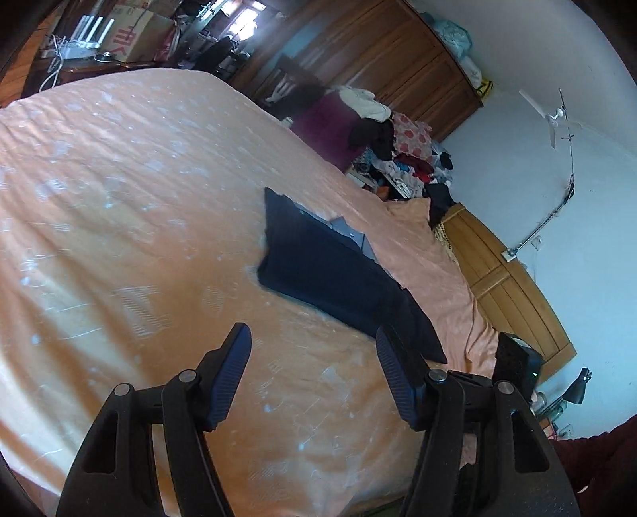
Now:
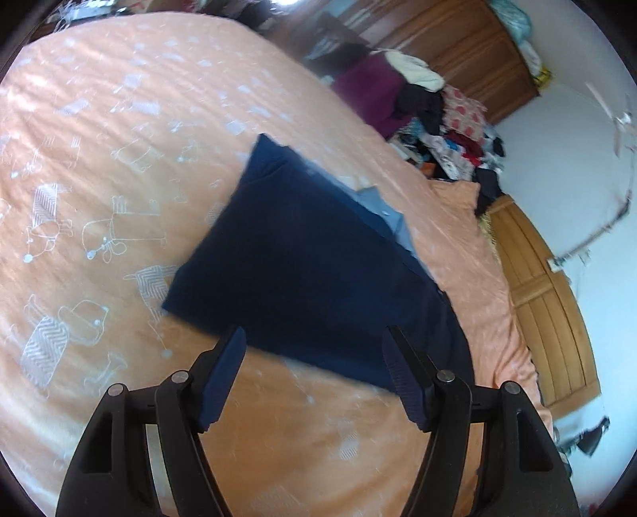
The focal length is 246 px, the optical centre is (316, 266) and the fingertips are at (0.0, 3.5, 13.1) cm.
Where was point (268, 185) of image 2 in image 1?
[283, 223]
